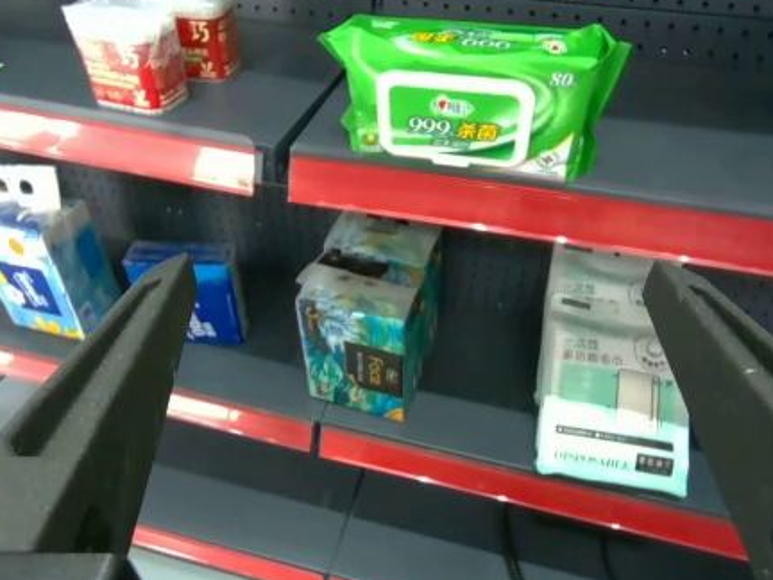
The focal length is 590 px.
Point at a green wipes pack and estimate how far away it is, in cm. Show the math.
Location: (475, 92)
Endpoints: (349, 92), (606, 104)
Apparent size = sqrt((606 - 349)**2 + (104 - 92)**2) = 257 px
Physical size ~ 19.0 cm
Depth = focal length * physical size / apparent size = 590 * 19.0 / 257 = 43.6 cm
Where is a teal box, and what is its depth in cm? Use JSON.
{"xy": [36, 247], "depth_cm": 73.5}
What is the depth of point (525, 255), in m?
0.863
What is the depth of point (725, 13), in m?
0.606
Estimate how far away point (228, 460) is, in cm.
109.3
